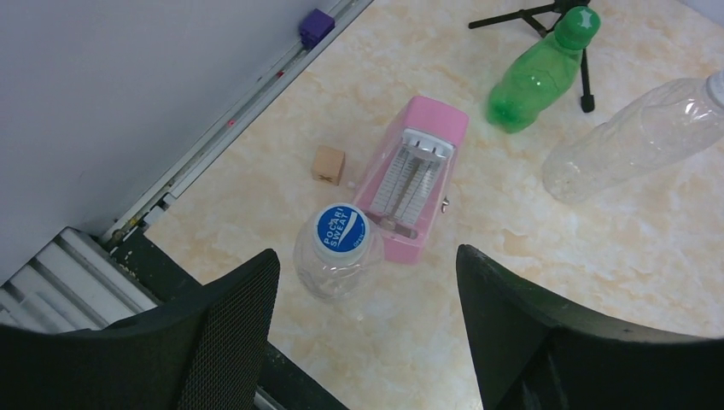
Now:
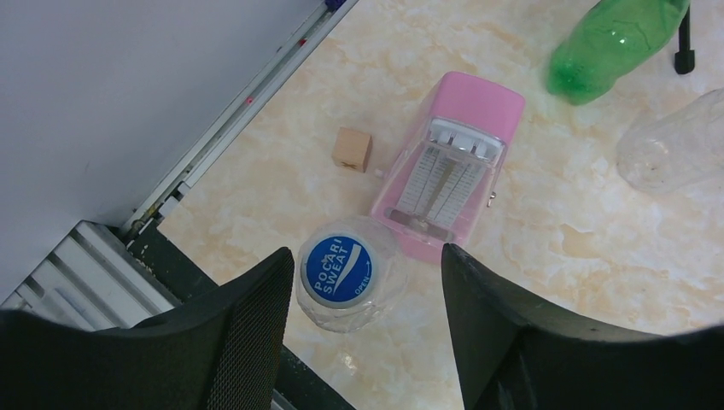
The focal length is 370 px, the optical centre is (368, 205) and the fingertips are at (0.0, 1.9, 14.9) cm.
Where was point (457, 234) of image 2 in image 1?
[419, 231]
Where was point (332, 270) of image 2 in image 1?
[336, 229]
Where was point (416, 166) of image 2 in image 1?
[389, 167]
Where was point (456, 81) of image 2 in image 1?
[421, 101]
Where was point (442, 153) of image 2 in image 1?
[411, 154]
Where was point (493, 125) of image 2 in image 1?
[449, 134]
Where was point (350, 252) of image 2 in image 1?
[349, 217]
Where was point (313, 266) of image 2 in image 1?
[322, 227]
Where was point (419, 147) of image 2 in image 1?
[392, 151]
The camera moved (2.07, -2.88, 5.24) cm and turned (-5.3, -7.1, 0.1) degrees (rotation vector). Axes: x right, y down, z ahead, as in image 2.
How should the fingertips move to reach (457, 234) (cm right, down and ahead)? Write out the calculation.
Same point in image 1: (419, 231)
Lens distortion: small
With the camera's turn undone = (419, 231) rotated by (5.3, 7.1, -0.1) degrees = (467, 197)
Shift in y = 197 − 234 = -37 px
Pixels from centre = 197 − 205 = -8 px
Depth = (focal length × move down − pixels from centre × move ahead) ÷ shift = (370 × (-2.88) − (-8) × 5.24) ÷ (-37) = (-1065.6 − (-41.92)) ÷ (-37) = -1023.68 ÷ (-37) = 27.7 cm
Right of the camera = (x − centre x) × depth ÷ focal length = (457 − 368) × 27.7 ÷ 370 = 6.7 cm
Down from the camera = (y − centre y) × depth ÷ focal length = (234 − 205) × 27.7 ÷ 370 = 2.2 cm
From the fingertips = (right, down, depth) − fingertips = (6.7, 2.2, 27.7) − (0.0, 1.9, 14.9) = (6.7, 0.3, 12.8) cm
Is that point where the fingertips would close? no
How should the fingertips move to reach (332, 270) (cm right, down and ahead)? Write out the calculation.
Same point in image 1: (336, 229)
Lens distortion: small
With the camera's turn undone = (336, 229) rotated by (5.3, 7.1, -0.1) degrees = (382, 195)
Shift in y = 195 − 270 = -75 px
Pixels from centre = 195 − 205 = -10 px
Depth = (focal length × move down − pixels from centre × move ahead) ÷ shift = (370 × (-2.88) − (-10) × 5.24) ÷ (-75) = (-1065.6 − (-52.4)) ÷ (-75) = -1013.2 ÷ (-75) = 13.5 cm
Right of the camera = (x − centre x) × depth ÷ focal length = (332 − 368) × 13.5 ÷ 370 = -1.3 cm
Down from the camera = (y − centre y) × depth ÷ focal length = (270 − 205) × 13.5 ÷ 370 = 2.4 cm
From the fingertips = (right, down, depth) − fingertips = (-1.3, 2.4, 13.5) − (0.0, 1.9, 14.9) = (-1.3, 0.5, -1.4) cm
Is that point where the fingertips would close? yes
